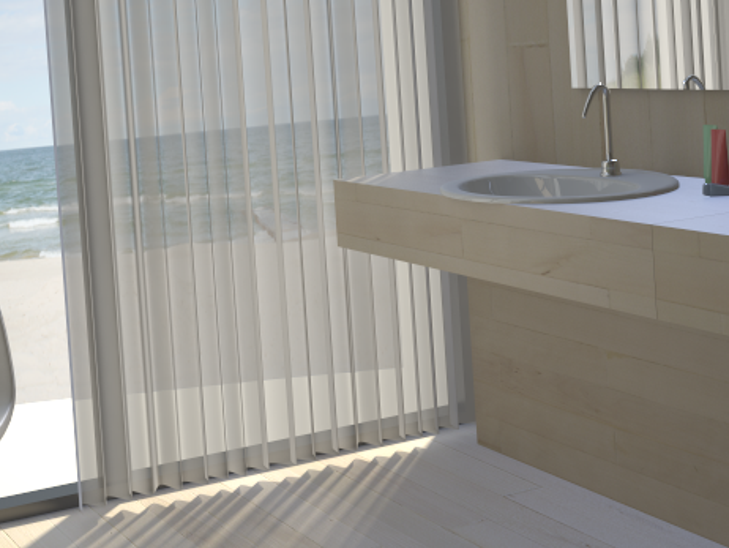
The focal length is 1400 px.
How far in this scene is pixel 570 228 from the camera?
285 cm

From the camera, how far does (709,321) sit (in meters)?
2.56

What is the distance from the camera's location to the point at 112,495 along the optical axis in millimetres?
3593

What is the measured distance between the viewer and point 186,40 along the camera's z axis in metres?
3.51

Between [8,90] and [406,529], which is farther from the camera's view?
[8,90]

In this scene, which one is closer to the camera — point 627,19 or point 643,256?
point 643,256

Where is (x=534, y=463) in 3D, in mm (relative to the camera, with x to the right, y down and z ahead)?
(434, 481, 3785)

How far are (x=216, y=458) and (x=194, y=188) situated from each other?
0.70 metres

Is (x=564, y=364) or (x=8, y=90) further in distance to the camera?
(x=8, y=90)

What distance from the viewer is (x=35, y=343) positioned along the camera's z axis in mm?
13688

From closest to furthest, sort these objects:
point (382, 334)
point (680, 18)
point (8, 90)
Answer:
point (680, 18), point (382, 334), point (8, 90)

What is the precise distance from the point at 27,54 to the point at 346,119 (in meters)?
10.1

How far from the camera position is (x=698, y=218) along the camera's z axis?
2.68 metres

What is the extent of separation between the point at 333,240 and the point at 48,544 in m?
1.07

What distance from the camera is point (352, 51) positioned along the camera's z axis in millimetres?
3726

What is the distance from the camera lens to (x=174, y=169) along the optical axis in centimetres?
353

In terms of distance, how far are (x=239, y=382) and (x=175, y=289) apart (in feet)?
0.96

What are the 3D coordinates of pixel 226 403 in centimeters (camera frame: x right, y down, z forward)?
(-36, 34, 372)

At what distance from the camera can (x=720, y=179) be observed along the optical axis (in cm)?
301

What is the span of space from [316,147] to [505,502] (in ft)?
3.30

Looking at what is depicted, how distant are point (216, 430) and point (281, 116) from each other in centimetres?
83

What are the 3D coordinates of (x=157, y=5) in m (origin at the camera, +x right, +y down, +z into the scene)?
(-0.52, -0.67, 3.46)

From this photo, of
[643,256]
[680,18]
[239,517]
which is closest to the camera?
[643,256]
